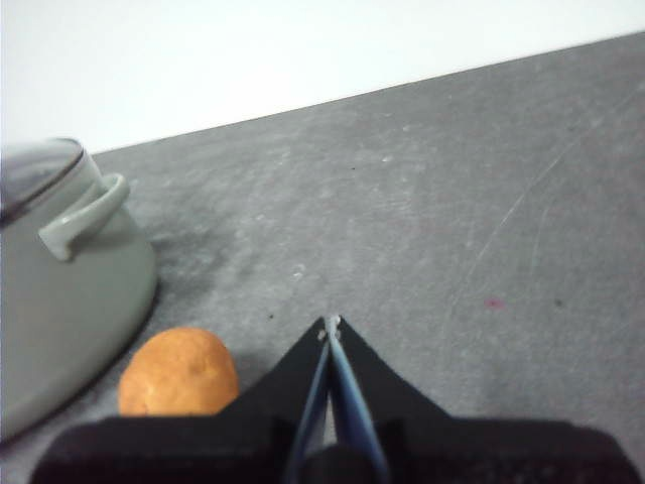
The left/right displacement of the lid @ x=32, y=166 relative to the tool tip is 26.6 centimetres to the left.
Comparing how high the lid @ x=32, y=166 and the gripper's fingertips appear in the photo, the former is higher.
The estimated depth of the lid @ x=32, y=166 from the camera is 40.9 centimetres.
